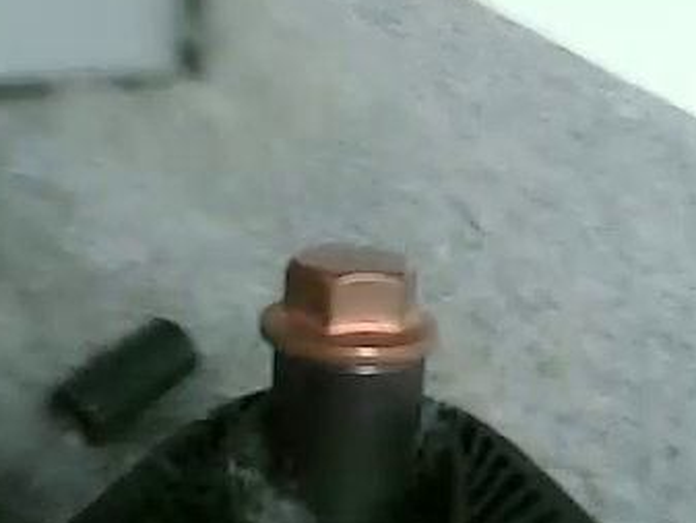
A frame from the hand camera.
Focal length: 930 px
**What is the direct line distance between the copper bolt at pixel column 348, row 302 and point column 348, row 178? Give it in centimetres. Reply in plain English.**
As the crow flies, the copper bolt at pixel column 348, row 302 to point column 348, row 178 is 23.1 cm.

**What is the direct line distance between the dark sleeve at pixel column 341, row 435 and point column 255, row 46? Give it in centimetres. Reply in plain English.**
As the crow flies, the dark sleeve at pixel column 341, row 435 to point column 255, row 46 is 30.3 cm.

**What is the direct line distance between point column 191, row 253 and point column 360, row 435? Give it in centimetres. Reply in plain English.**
As the crow flies, point column 191, row 253 to point column 360, row 435 is 18.6 cm.

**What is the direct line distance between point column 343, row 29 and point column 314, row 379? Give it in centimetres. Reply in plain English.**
As the crow flies, point column 343, row 29 to point column 314, row 379 is 33.5 cm.

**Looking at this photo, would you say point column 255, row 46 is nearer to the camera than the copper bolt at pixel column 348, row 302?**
No.

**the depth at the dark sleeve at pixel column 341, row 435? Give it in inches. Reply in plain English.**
From the lens, the dark sleeve at pixel column 341, row 435 is about 4.3 in away.

